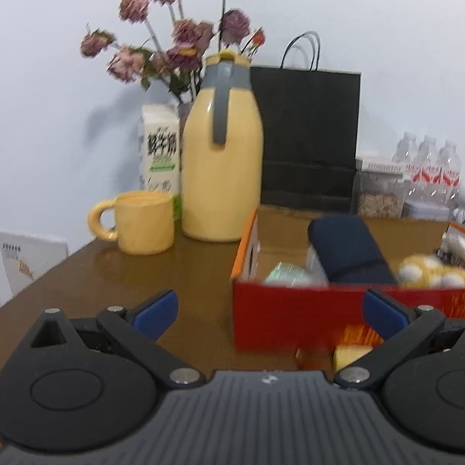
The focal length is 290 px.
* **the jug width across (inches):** 5.1
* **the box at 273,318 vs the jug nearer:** box
